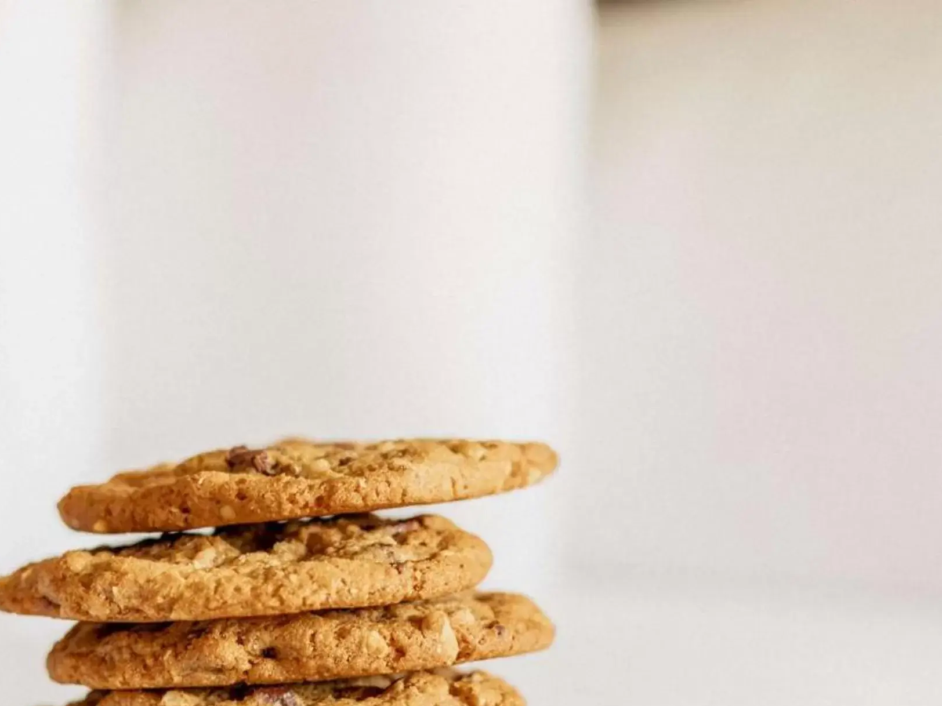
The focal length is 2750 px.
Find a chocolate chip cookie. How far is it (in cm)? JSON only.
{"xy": [303, 484], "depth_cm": 48.2}
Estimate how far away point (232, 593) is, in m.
0.48
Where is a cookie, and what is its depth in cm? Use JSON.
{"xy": [254, 571], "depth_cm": 48.5}
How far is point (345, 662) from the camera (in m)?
0.48
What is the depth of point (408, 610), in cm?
49.5
